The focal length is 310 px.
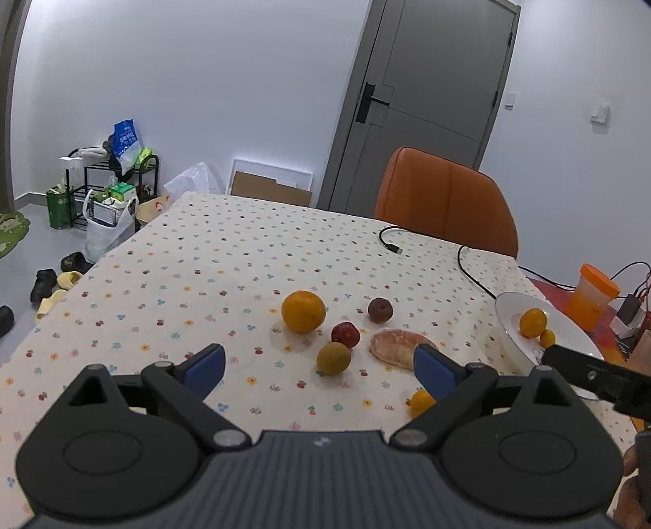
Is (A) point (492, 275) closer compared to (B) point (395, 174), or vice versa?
(A) point (492, 275)

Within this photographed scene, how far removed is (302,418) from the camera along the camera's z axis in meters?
0.196

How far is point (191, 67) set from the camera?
1.358 meters

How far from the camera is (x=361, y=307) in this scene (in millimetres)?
334

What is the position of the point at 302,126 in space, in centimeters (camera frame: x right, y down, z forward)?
(-12.1, -75.5, 158.2)

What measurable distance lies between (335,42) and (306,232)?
4.737ft

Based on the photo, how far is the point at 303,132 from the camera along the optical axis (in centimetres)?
159.6

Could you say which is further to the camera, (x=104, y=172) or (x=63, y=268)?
(x=104, y=172)

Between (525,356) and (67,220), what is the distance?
2293 mm

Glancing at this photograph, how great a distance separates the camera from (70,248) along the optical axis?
1378mm

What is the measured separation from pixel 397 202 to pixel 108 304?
55.6 cm

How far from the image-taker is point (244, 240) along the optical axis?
401mm

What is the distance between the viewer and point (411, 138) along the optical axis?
1613 millimetres

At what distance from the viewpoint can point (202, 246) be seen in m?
0.361

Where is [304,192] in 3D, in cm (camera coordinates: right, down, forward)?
(-11.7, -39.7, 169.2)

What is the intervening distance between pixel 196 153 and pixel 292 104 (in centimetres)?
61.4

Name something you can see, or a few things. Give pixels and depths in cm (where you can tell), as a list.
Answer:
- small orange [422, 403]
- dark fruit [380, 309]: 31.0 cm
- big orange [303, 311]: 26.1 cm
- red fruit [346, 334]: 26.0 cm
- green fruit [333, 358]: 23.3 cm
- tabletop [207, 262]: 33.3 cm

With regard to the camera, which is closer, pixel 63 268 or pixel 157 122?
pixel 63 268
